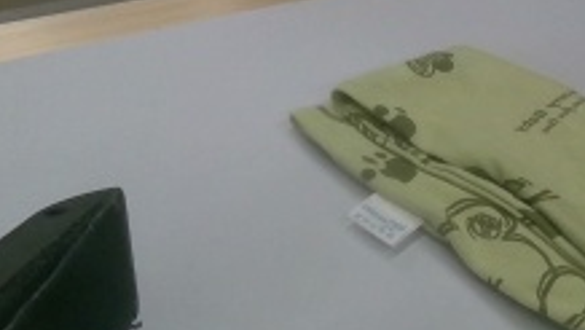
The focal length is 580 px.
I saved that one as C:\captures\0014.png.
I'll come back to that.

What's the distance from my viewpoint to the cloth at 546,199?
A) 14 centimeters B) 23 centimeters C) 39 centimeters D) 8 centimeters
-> B) 23 centimeters
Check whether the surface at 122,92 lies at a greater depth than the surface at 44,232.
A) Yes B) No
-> A) Yes
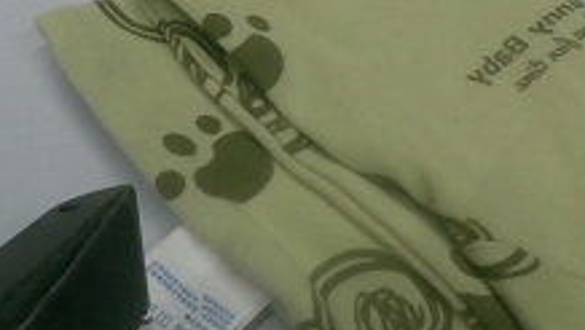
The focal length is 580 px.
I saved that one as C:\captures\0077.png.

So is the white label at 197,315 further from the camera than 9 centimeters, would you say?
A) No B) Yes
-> B) Yes
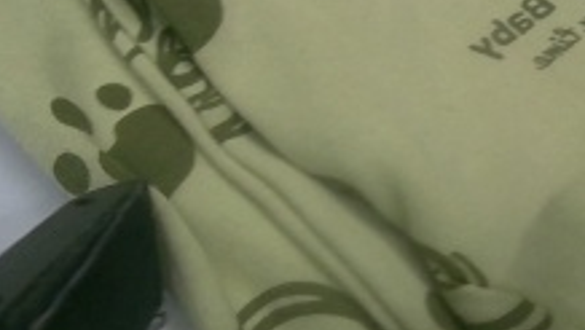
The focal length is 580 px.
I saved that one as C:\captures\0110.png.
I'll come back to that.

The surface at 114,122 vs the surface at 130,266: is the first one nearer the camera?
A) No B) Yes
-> A) No
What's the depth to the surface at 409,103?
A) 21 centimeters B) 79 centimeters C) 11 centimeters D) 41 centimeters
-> C) 11 centimeters
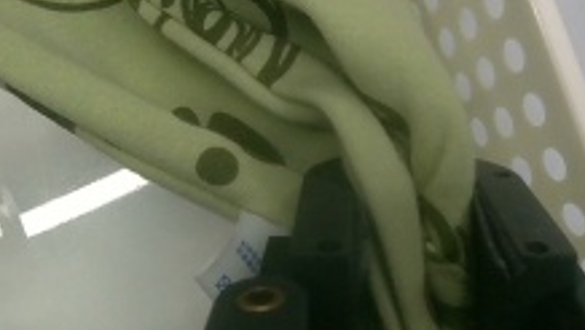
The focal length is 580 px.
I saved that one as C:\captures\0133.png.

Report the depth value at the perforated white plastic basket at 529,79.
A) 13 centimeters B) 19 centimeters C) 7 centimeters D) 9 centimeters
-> A) 13 centimeters
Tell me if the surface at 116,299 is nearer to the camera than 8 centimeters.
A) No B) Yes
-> A) No
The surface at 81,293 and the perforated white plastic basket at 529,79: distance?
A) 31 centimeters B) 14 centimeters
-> B) 14 centimeters
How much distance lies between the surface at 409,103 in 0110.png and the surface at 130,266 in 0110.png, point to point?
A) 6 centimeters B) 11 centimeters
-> A) 6 centimeters
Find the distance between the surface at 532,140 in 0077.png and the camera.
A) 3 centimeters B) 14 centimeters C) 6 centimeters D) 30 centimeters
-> B) 14 centimeters
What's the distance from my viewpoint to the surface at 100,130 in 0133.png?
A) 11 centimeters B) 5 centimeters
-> A) 11 centimeters
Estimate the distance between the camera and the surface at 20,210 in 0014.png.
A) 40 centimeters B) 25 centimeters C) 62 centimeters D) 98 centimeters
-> B) 25 centimeters
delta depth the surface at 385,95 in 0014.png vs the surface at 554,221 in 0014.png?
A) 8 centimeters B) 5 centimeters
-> A) 8 centimeters
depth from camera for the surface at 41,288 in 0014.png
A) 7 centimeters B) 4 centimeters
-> A) 7 centimeters
